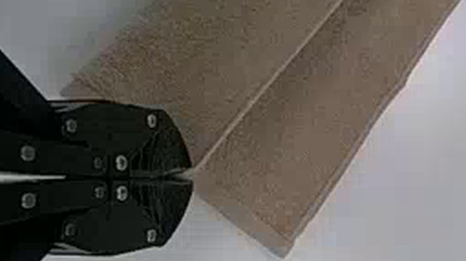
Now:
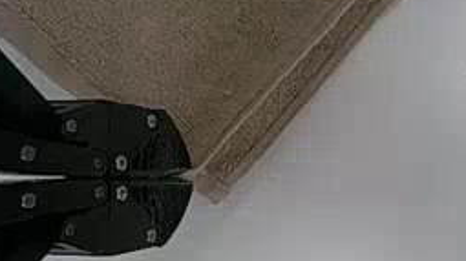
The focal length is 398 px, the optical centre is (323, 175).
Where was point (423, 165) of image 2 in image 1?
[419, 222]
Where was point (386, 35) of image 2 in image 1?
[391, 128]
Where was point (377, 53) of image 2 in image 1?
[385, 142]
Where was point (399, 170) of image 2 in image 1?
[403, 228]
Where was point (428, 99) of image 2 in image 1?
[421, 172]
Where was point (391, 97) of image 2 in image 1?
[396, 174]
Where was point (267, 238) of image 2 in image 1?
out of view
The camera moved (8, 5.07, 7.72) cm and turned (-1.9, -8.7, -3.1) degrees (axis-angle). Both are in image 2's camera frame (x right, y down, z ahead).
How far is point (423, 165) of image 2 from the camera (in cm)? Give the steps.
Match in image 1: (419, 222)
Lens distortion: small
With the camera's turn undone = (419, 222) rotated by (1.9, 8.7, 3.1) degrees = (483, 218)
Parallax in x = 483 - 423 = 60 px
Pixels from centre = 483 - 323 = 160 px
Depth = (focal length * move right - pixels from centre * move ahead) / parallax = (398 * 8 - 160 * 7.72) / 60 = (3184 - 1235.2) / 60 = 1948.8 / 60 = 32.5 cm
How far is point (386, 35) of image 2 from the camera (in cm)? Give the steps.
Match in image 1: (391, 128)
Lens distortion: small
With the camera's turn undone = (391, 128) rotated by (1.9, 8.7, 3.1) degrees = (459, 118)
Parallax in y = 118 - 35 = 83 px
Pixels from centre = 118 - 175 = -57 px
Depth = (focal length * move down - pixels from centre * move ahead) / parallax = (398 * 5.07 - (-57) * 7.72) / 83 = (2017.86 - (-440.04)) / 83 = 2457.9 / 83 = 29.6 cm
